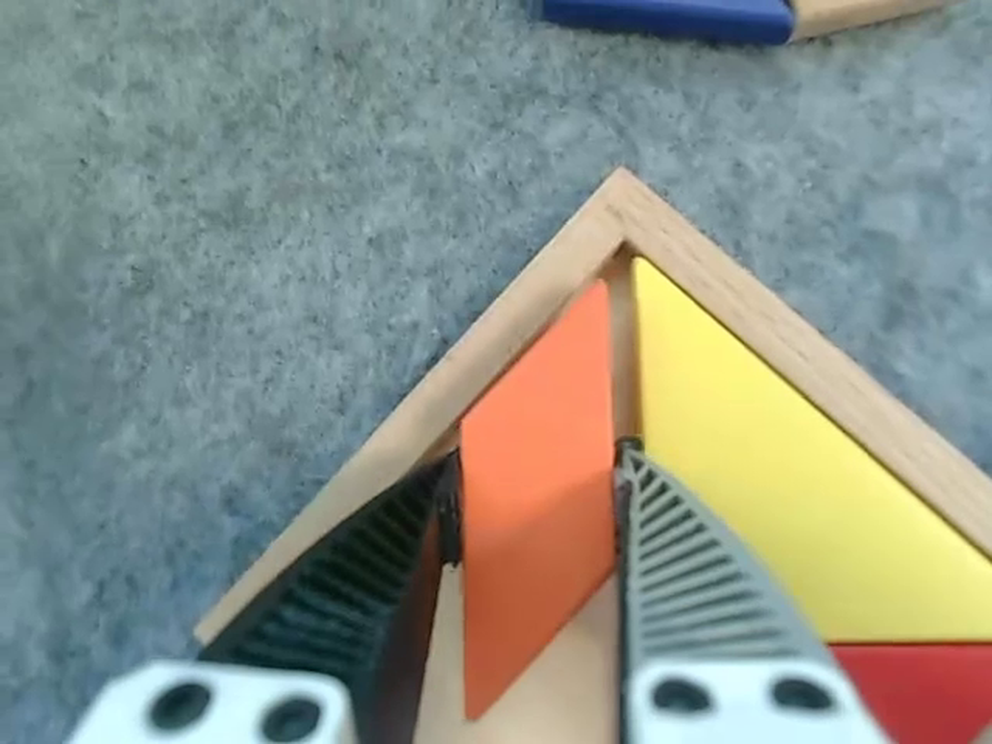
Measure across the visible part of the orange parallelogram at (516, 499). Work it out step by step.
Real size: about 2.6 cm
Edge pixels: (461, 499), (611, 499)
Size in the image = 611 - 461 = 150 px
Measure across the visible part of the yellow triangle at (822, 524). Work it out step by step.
Real size: about 7.0 cm
Edge pixels: (640, 363), (953, 641)
Size in the image = sqrt((953 - 640)^2 + (641 - 363)^2) = 419 px
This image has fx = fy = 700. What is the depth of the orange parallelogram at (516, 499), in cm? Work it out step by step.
Depth = focal length * real size / size in the image = 700 * 2.6 / 150 = 12.1 cm
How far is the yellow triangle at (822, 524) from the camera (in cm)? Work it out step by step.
Depth = focal length * real size / size in the image = 700 * 7.0 / 419 = 11.7 cm
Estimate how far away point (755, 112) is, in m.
0.139
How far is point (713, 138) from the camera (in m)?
0.139
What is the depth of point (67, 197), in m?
0.153
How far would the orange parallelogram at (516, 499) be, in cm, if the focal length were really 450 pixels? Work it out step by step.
Depth = focal length * real size / size in the image = 450 * 2.6 / 150 = 7.8 cm
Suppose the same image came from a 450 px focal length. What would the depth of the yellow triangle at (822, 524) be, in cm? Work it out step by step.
Depth = focal length * real size / size in the image = 450 * 7.0 / 419 = 7.5 cm
